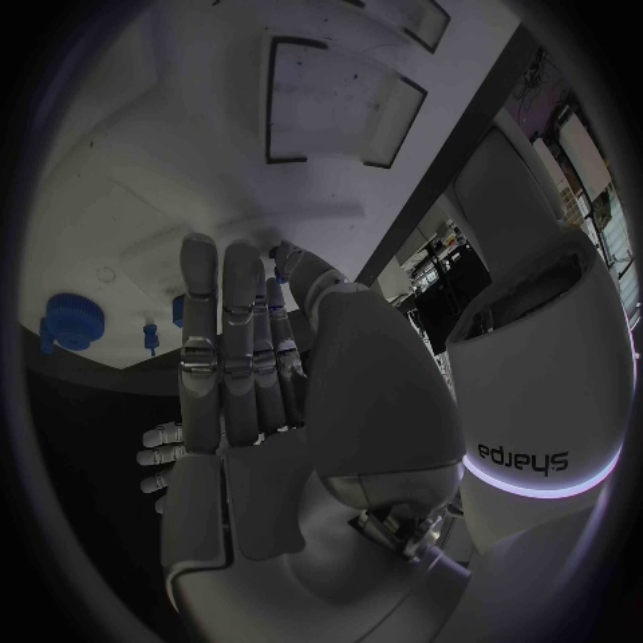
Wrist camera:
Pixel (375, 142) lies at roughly 6.6 centimeters from the camera.
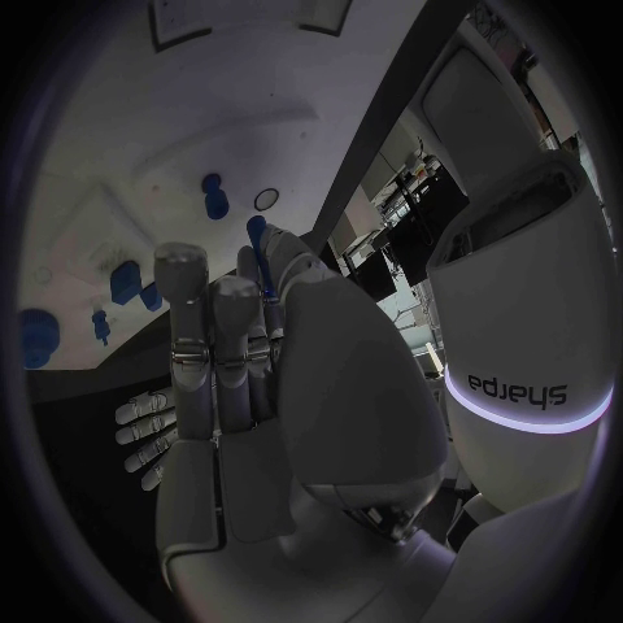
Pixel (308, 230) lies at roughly 24.7 centimeters from the camera.
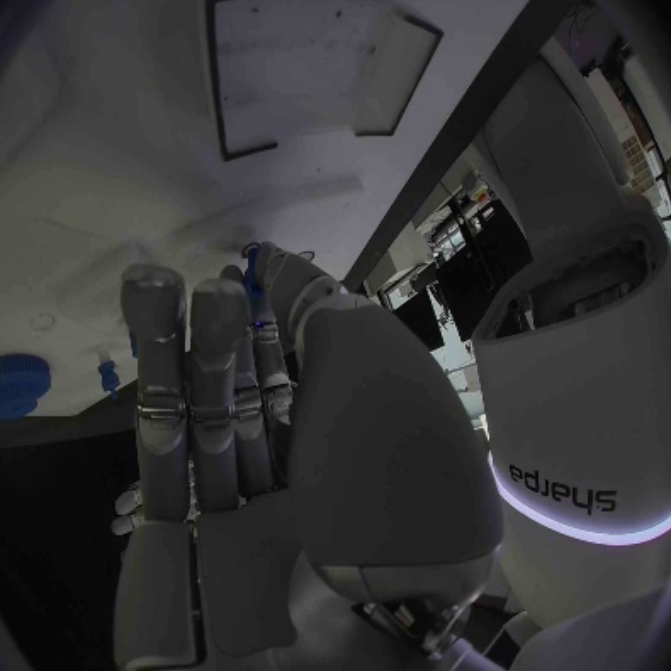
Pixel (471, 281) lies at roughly 106.9 centimeters from the camera.
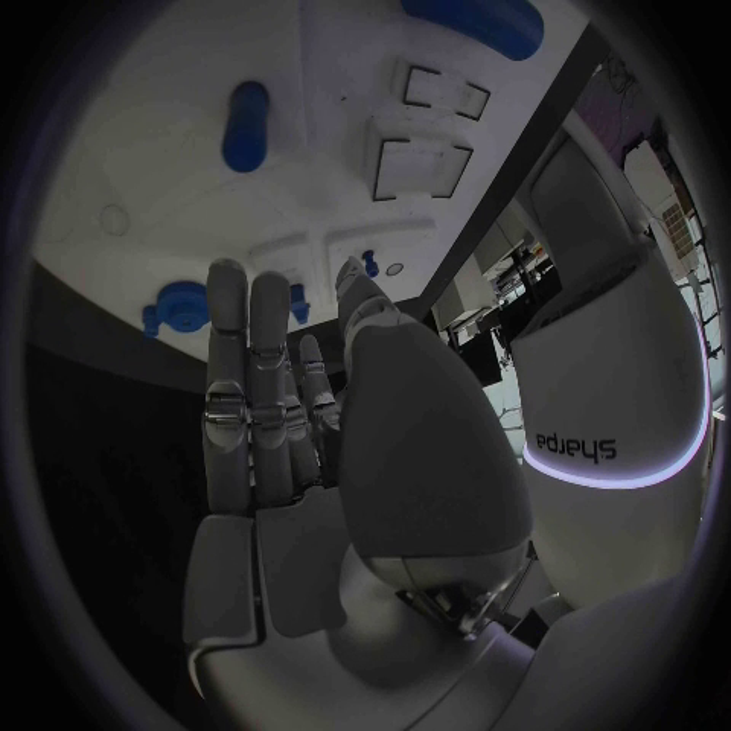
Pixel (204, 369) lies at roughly 30.4 centimeters from the camera.
